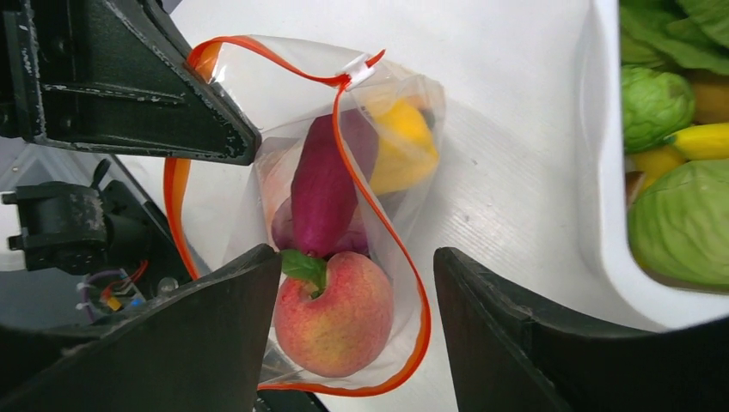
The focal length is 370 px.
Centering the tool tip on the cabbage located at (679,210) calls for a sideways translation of 20.5 cm to the right.
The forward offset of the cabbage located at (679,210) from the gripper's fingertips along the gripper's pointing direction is 6.5 cm.
